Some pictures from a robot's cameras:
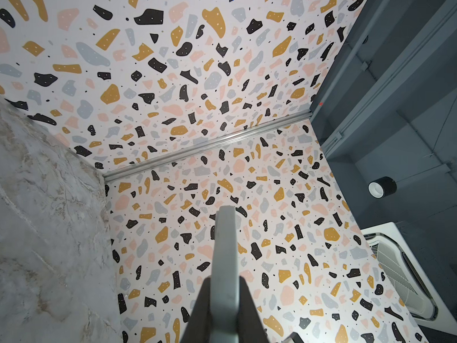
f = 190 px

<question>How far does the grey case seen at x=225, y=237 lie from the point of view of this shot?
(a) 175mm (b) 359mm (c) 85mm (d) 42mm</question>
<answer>(c) 85mm</answer>
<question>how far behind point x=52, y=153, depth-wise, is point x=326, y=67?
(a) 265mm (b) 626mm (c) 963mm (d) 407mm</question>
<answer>(a) 265mm</answer>
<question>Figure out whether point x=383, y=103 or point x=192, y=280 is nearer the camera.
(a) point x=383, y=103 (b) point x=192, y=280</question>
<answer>(b) point x=192, y=280</answer>
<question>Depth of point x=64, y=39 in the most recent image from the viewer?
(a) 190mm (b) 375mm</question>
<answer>(b) 375mm</answer>
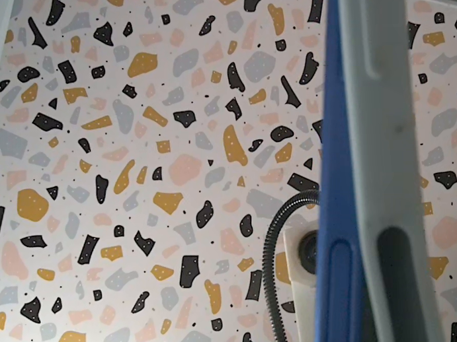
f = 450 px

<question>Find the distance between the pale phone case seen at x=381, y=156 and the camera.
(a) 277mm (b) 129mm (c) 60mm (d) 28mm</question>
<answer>(c) 60mm</answer>
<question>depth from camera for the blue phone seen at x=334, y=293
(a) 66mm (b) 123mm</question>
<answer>(a) 66mm</answer>
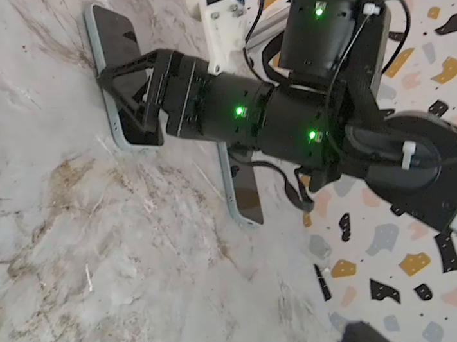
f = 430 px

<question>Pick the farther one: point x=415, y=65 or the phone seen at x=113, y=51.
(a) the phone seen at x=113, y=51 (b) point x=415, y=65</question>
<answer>(b) point x=415, y=65</answer>
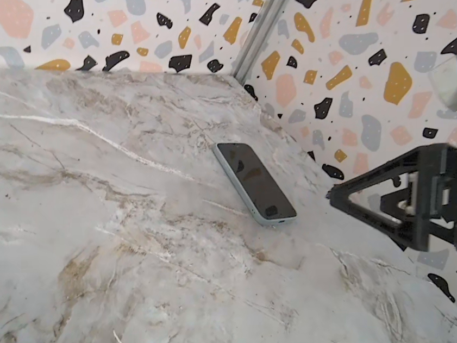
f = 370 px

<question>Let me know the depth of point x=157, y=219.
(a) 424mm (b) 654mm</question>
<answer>(a) 424mm</answer>
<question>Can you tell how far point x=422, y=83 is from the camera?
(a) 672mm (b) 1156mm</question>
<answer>(a) 672mm</answer>
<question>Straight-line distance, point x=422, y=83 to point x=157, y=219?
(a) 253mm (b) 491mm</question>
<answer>(b) 491mm</answer>
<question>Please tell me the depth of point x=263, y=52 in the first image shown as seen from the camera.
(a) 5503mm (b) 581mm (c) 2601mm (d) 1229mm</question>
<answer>(b) 581mm</answer>
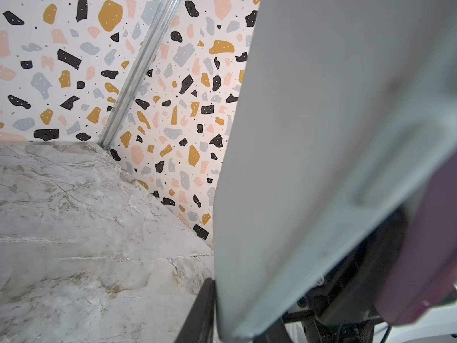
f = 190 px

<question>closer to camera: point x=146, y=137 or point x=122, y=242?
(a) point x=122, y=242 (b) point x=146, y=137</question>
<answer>(a) point x=122, y=242</answer>
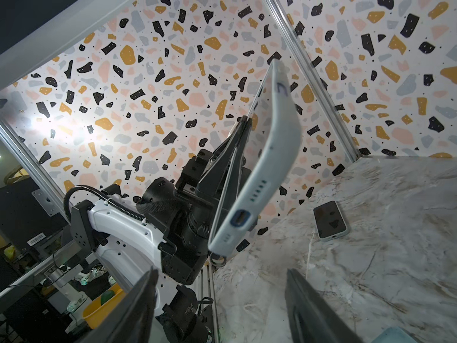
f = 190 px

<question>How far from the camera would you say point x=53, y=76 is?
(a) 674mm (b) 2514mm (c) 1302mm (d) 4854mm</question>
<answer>(a) 674mm</answer>
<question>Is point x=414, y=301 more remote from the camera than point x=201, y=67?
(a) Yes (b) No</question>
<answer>(b) No</answer>
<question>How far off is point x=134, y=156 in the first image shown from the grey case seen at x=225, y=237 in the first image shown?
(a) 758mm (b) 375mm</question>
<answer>(a) 758mm</answer>
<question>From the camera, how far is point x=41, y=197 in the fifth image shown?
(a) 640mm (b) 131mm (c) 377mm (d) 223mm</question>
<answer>(c) 377mm</answer>
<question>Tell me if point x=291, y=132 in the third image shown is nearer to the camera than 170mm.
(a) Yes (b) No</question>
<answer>(b) No</answer>
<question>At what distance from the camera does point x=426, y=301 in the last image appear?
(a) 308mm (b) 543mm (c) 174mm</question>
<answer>(a) 308mm</answer>
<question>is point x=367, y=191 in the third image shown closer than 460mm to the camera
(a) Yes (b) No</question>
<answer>(b) No</answer>
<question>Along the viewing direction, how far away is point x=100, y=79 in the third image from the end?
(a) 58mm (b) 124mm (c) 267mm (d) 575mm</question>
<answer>(d) 575mm</answer>
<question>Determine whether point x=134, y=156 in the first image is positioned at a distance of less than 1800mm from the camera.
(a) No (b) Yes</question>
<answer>(b) Yes</answer>
